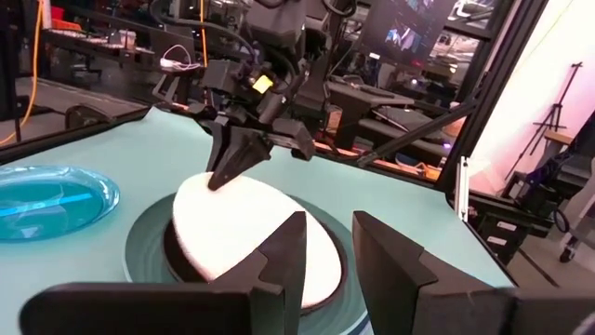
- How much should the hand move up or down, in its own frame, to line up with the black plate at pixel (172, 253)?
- 11.0 cm down
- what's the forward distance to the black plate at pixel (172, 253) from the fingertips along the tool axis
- 13.6 cm
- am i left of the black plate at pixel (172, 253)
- Nope
